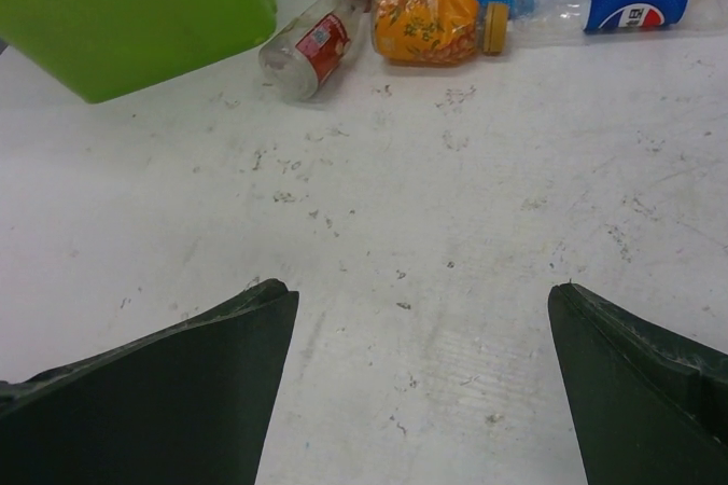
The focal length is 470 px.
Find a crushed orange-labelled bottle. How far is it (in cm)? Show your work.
Pixel: (434, 28)
Edge pixels: (373, 22), (506, 22)
Size in the image = 506 - 373 = 133 px
Actual size ≈ 11.3 cm
Distance = focal length * actual size / size in the image = 470 * 11.3 / 133 = 39.9 cm
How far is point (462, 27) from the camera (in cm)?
39.5
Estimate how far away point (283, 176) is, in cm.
40.6
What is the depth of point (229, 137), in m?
0.439
